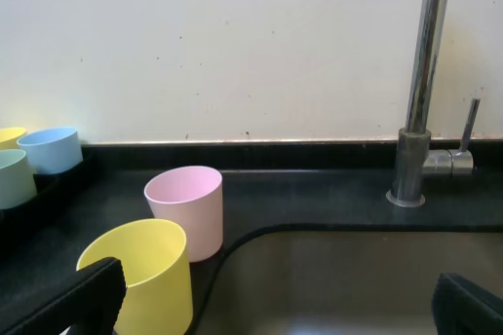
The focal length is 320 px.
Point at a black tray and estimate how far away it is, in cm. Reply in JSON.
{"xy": [1, 229], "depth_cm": 35.8}
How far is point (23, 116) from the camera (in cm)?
52.7
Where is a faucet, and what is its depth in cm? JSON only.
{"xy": [419, 162], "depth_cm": 40.0}
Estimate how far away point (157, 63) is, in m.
0.47
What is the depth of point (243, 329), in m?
0.28
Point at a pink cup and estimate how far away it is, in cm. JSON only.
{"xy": [183, 192], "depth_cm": 35.8}
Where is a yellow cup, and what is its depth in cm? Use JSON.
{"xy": [146, 241], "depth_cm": 27.2}
